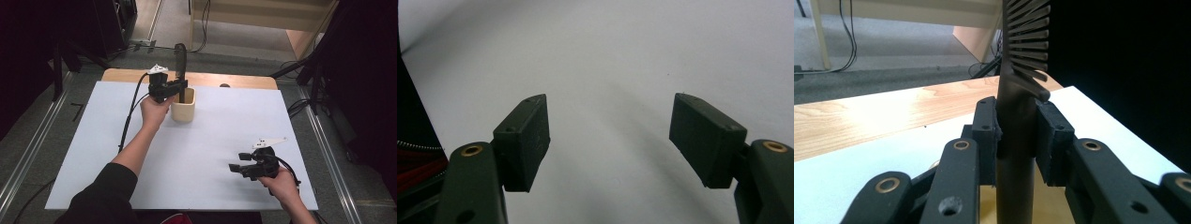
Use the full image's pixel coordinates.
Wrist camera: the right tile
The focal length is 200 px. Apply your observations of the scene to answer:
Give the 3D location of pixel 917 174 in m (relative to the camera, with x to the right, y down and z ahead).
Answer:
(-0.081, 0.067, 0.218)

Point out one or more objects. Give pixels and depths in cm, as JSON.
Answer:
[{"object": "black comb", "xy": [1017, 121], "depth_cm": 9.3}]

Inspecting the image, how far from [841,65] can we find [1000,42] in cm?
121.2

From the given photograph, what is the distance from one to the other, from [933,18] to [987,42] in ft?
1.756

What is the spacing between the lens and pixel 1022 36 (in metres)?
0.087

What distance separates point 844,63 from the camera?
131.4cm

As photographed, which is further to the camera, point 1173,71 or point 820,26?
point 820,26

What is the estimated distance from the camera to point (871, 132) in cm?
25.8

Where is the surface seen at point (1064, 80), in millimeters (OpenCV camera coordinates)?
(439, -194, 1247)

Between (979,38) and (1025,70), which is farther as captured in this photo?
(979,38)

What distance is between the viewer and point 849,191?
0.186m

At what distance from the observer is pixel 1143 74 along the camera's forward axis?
947 millimetres

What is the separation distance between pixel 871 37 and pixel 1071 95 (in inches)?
67.82

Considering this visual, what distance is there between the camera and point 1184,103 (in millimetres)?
860

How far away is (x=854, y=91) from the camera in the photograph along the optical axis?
1178 mm

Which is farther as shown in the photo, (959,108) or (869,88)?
(869,88)

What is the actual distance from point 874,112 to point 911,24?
2.037 meters

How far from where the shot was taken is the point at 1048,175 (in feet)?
0.277
